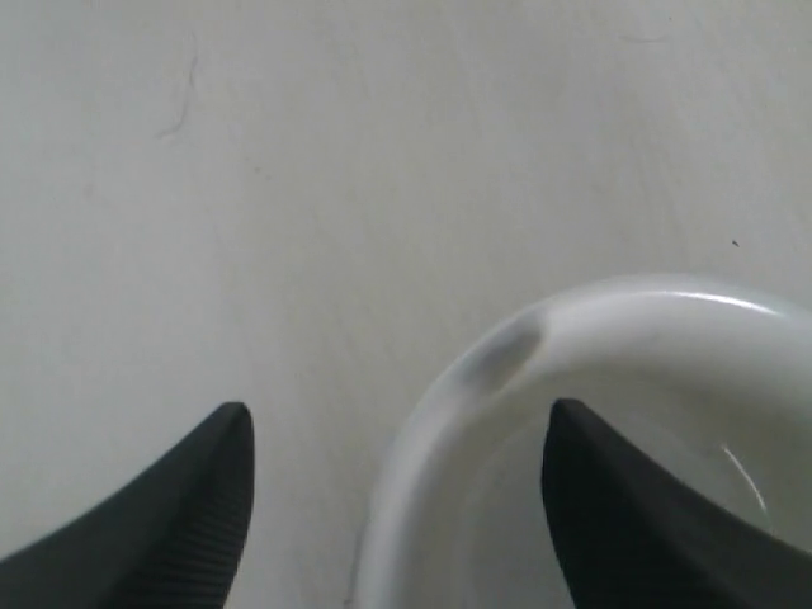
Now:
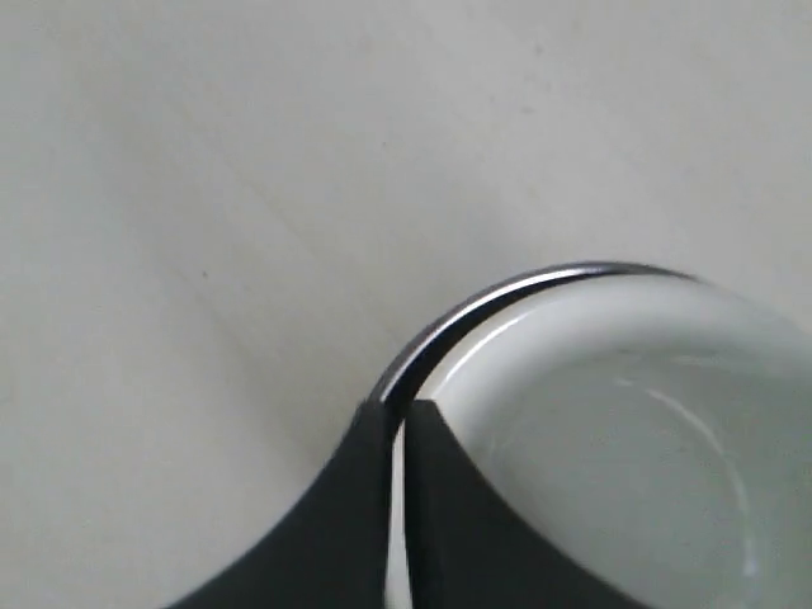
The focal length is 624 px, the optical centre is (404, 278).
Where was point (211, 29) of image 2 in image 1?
[463, 225]
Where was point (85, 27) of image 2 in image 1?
[297, 172]
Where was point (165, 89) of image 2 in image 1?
[378, 296]
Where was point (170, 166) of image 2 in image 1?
[352, 416]
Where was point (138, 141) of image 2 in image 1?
[320, 364]
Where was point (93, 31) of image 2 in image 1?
[305, 181]
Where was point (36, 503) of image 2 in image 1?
out of view
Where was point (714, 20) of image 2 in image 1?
out of view
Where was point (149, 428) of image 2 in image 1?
out of view
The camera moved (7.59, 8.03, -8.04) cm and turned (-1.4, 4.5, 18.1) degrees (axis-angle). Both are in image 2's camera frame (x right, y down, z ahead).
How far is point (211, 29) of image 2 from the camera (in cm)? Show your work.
Match in image 1: (463, 225)
Lens distortion: small
With the camera's turn undone = (463, 225) rotated by (1.4, -4.5, -18.1) degrees = (393, 202)
Parallax in x = 393 - 211 = 182 px
Pixels from centre = 393 - 404 = -11 px
Depth = (focal length × move right - pixels from centre × move ahead) / parallax = (624 × 7.59 - (-11) × (-8.04)) / 182 = (4736.16 - 88.44) / 182 = 4647.72 / 182 = 25.5 cm
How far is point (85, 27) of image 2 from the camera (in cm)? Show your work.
Match in image 1: (297, 172)
Lens distortion: small
With the camera's turn undone = (297, 172) rotated by (1.4, -4.5, -18.1) degrees = (215, 202)
Parallax in y = 202 - 27 = 175 px
Pixels from centre = 202 - 278 = -76 px
Depth = (focal length × move down - pixels from centre × move ahead) / parallax = (624 × 8.03 - (-76) × (-8.04)) / 175 = (5010.72 - 611.04) / 175 = 4399.68 / 175 = 25.1 cm
